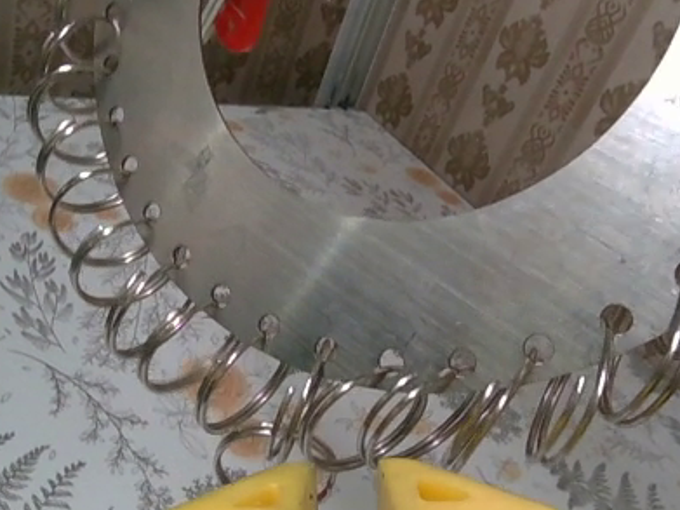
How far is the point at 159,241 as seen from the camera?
0.127 m

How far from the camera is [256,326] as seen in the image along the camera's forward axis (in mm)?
117

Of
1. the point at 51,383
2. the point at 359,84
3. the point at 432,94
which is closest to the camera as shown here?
the point at 51,383

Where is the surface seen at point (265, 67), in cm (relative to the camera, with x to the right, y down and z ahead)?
(-9.3, -23.3, 83.3)

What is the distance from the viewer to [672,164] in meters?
0.092

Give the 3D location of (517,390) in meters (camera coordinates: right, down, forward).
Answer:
(0.026, 0.020, 0.099)

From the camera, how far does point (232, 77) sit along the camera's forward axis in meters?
0.815

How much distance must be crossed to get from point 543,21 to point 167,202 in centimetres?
64.8

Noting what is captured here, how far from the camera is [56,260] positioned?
1.462 ft

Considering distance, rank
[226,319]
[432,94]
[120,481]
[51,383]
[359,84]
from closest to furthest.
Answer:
1. [226,319]
2. [120,481]
3. [51,383]
4. [432,94]
5. [359,84]

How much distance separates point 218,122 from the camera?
0.408ft

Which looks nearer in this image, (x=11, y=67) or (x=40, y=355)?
(x=40, y=355)

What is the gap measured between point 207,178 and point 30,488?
25.8cm

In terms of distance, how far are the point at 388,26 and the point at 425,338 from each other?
80.9 centimetres

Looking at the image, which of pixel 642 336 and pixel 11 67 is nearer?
pixel 642 336

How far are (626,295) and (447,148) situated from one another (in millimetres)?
725

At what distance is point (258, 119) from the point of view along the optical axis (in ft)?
2.384

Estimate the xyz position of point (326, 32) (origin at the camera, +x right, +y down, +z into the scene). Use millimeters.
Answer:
(-18, -282, 852)

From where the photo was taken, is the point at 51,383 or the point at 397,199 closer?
the point at 51,383

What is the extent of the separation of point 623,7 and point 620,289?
618 millimetres

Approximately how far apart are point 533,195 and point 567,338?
0.83 inches

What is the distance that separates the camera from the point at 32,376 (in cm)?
36.7

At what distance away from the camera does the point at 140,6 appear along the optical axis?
0.134 metres
